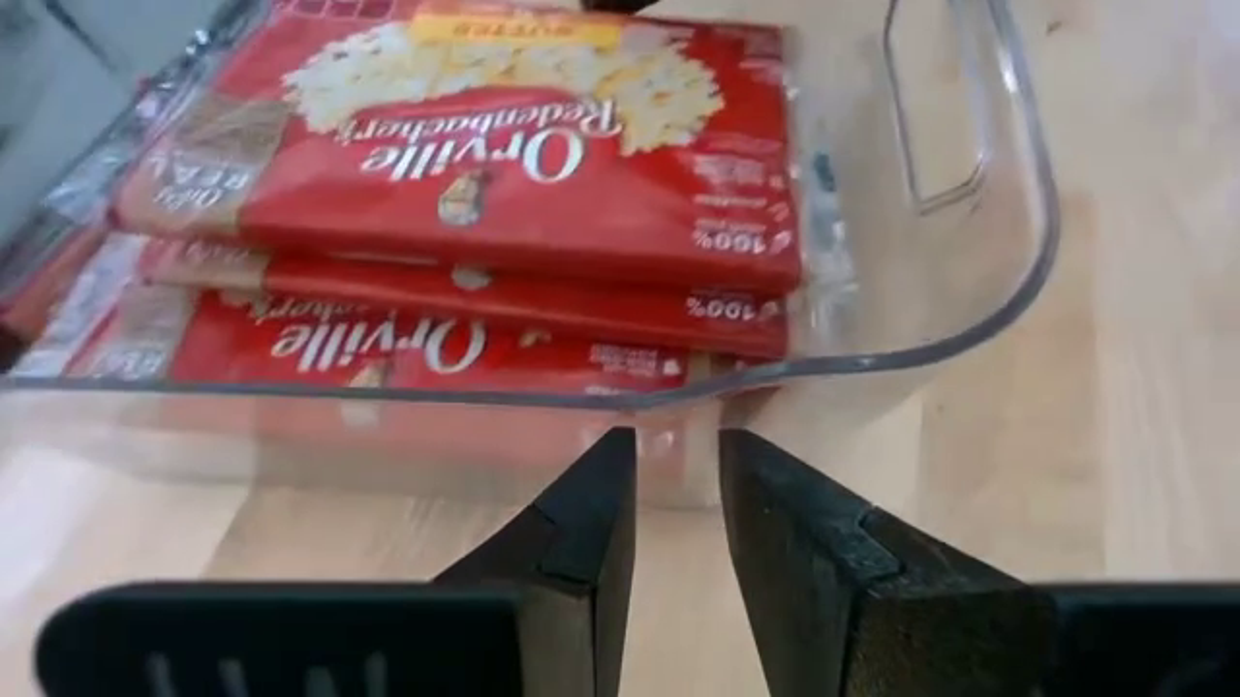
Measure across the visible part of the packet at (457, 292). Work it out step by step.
Actual size: about 15.9 cm
Edge pixels: (147, 257), (786, 329)
Size in the image = sqrt((786 - 147)^2 + (329 - 257)^2) = 643 px
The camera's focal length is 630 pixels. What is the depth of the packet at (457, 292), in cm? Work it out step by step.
Distance from the camera = focal length * actual size / size in the image = 630 * 15.9 / 643 = 15.6 cm
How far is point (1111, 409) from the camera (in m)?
0.180
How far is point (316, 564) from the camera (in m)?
0.177
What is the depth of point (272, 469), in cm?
18.4
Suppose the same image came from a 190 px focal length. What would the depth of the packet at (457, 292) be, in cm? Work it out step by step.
Distance from the camera = focal length * actual size / size in the image = 190 * 15.9 / 643 = 4.7 cm
